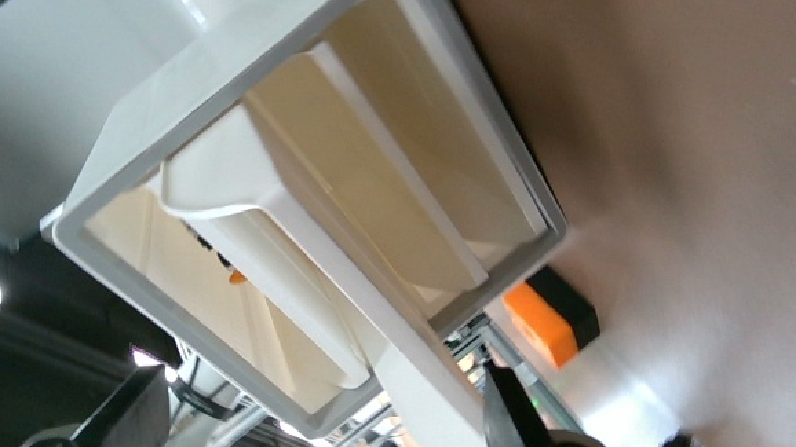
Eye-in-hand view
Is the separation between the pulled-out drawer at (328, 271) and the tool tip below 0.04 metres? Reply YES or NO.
NO.
